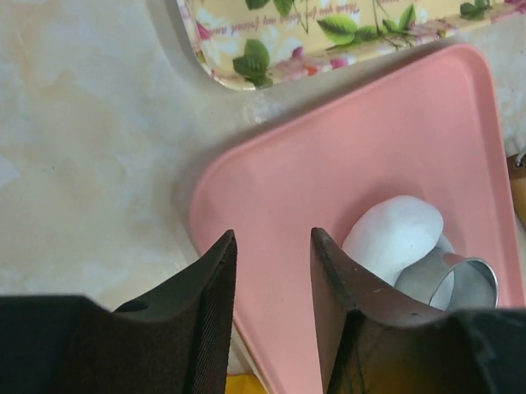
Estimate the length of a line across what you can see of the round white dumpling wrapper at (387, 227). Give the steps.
True span ~ 4.0 cm
Edges: (369, 209), (419, 259)
Span in the image = sqrt((419 - 369)**2 + (259 - 209)**2) = 71 px
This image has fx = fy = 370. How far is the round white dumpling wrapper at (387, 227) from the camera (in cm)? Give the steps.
Depth = focal length * true span / span in the image = 370 * 4.0 / 71 = 20.8 cm
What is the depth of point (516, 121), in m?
0.286
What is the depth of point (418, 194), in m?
0.249
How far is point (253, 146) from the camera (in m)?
0.191
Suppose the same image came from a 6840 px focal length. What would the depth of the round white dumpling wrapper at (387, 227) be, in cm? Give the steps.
Depth = focal length * true span / span in the image = 6840 * 4.0 / 71 = 385.4 cm
